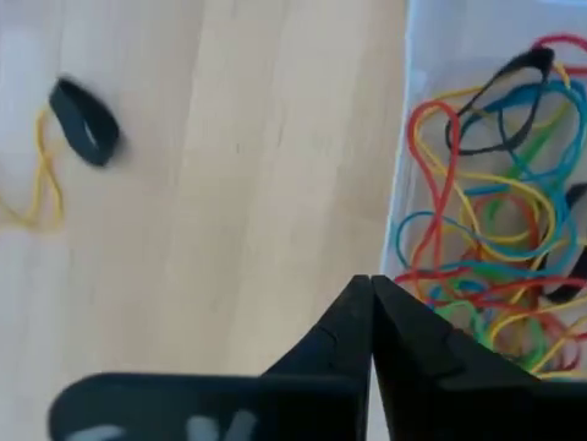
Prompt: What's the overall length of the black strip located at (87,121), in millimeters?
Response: 51 millimeters

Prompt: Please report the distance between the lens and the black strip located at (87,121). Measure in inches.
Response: 9 inches

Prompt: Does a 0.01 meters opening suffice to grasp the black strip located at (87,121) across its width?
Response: No

